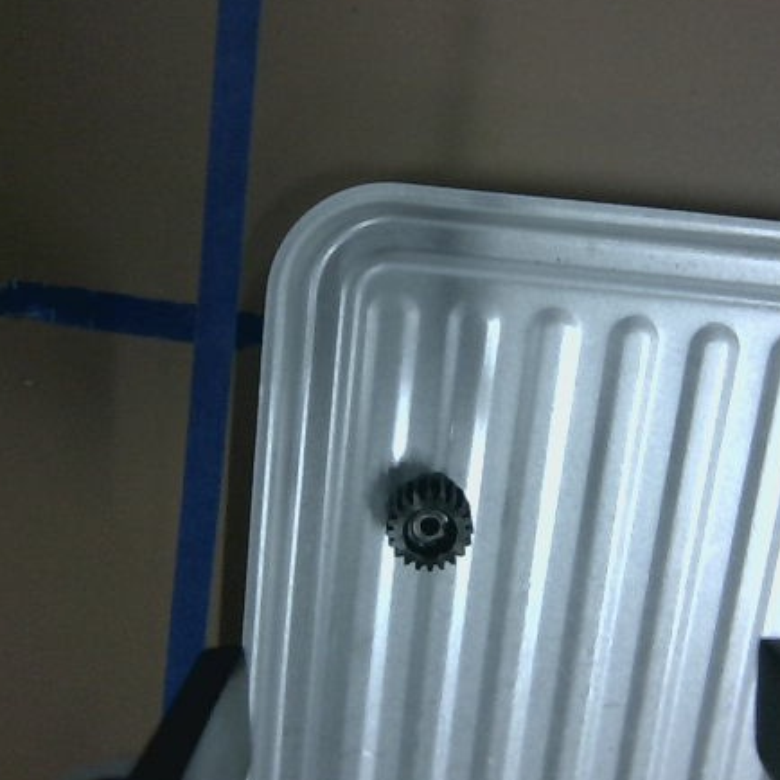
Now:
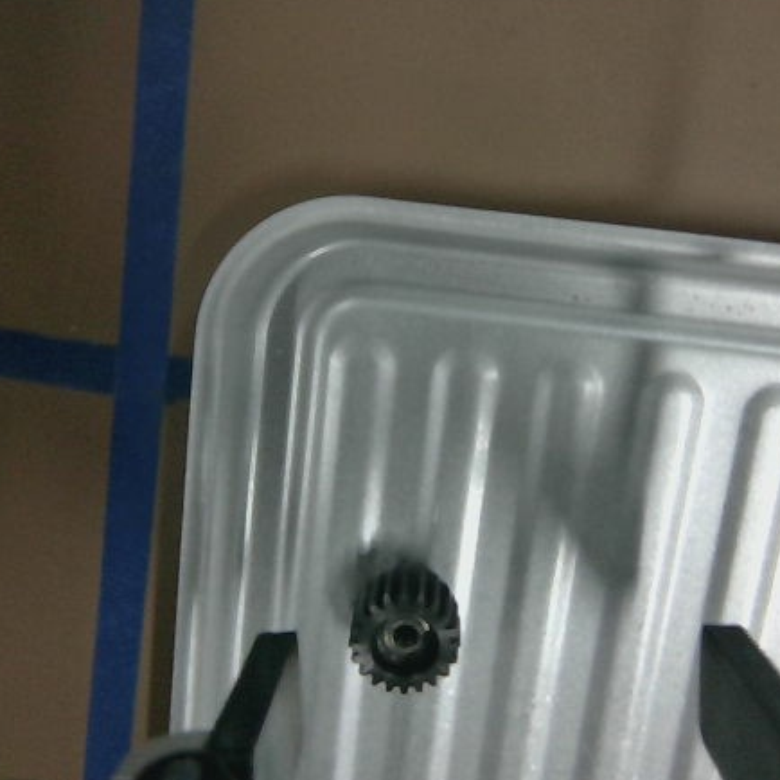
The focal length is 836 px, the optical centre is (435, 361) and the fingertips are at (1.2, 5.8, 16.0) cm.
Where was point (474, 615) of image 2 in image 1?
[482, 513]
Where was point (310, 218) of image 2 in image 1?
[354, 200]
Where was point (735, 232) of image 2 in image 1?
[680, 206]
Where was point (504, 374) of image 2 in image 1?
[504, 320]
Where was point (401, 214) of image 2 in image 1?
[425, 196]
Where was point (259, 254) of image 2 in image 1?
[314, 229]
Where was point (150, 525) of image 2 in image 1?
[222, 447]
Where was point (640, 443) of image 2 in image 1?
[610, 371]
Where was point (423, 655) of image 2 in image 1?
[444, 540]
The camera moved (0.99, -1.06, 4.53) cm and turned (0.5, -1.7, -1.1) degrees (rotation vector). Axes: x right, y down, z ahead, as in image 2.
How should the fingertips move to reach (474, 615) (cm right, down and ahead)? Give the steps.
In image 1: (482, 513)
Lens distortion: small
With the camera's turn undone = (482, 513) rotated by (-0.5, 1.7, 1.1) degrees = (504, 522)
Shift in y = 522 - 615 = -93 px
Pixels from centre = 522 - 361 = 161 px
Depth = (focal length * move down - pixels from centre * move ahead) / shift = (836 * (-1.06) - 161 * 4.53) / (-93) = (-886.16 - 729.33) / (-93) = -1615.49 / (-93) = 17.4 cm
Right of the camera = (x - centre x) * depth / focal length = (474 - 435) * 17.4 / 836 = 0.8 cm
Down from the camera = (y - centre y) * depth / focal length = (615 - 361) * 17.4 / 836 = 5.3 cm
Offset = (right, down, depth) - fingertips = (0.8, 5.3, 17.4) - (1.2, 5.8, 16.0) = (-0.4, -0.5, 1.4) cm
Between the fingers? maybe
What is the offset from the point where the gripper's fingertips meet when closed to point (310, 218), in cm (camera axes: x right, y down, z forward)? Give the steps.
In image 1: (354, 200)
Lens distortion: small
With the camera's turn undone = (354, 200) rotated by (-0.5, 1.7, 1.1) degrees = (382, 207)
Shift in x = 382 - 310 = 72 px
Pixels from centre = 382 - 435 = -53 px
Depth = (focal length * move right - pixels from centre * move ahead) / shift = (836 * 0.99 - (-53) * 4.53) / 72 = (827.64 - (-240.09)) / 72 = 1067.73 / 72 = 14.8 cm
Right of the camera = (x - centre x) * depth / focal length = (310 - 435) * 14.8 / 836 = -2.2 cm
Down from the camera = (y - centre y) * depth / focal length = (218 - 361) * 14.8 / 836 = -2.5 cm
Offset = (right, down, depth) - fingertips = (-2.2, -2.5, 14.8) - (1.2, 5.8, 16.0) = (-3.4, -8.3, -1.2) cm
Between the fingers? no
